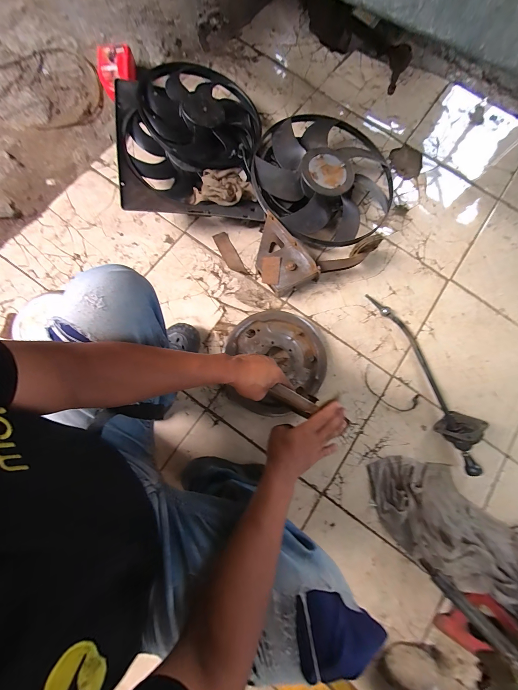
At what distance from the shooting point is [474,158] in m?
0.927

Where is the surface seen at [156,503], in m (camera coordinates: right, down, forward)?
(-0.149, 0.231, 0.382)

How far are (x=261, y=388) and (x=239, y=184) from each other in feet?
2.222

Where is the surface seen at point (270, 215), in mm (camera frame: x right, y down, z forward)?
(34, -389, 786)

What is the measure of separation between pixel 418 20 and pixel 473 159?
76.9 centimetres

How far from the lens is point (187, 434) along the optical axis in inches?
28.49

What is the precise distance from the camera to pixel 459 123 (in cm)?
93.4

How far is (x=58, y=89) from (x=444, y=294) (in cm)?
144.2

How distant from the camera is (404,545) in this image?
698 mm

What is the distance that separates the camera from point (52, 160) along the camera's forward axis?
2.642 ft

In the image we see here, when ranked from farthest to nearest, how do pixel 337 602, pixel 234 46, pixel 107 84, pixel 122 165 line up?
pixel 234 46, pixel 107 84, pixel 122 165, pixel 337 602

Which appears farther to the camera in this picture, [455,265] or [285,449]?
[455,265]

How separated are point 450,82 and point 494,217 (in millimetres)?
545

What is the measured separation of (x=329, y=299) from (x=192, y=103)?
2.401 ft

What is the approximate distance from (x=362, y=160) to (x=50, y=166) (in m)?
1.001

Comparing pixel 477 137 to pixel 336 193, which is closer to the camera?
pixel 336 193

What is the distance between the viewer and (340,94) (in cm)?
97.4

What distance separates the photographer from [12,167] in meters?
0.787

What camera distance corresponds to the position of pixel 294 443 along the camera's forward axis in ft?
1.423

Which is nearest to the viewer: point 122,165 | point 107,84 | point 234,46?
point 122,165

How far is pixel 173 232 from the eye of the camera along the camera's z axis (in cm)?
83.9

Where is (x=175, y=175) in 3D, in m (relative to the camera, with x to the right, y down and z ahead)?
(-0.253, -0.516, 0.798)

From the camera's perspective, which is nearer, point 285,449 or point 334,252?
point 285,449
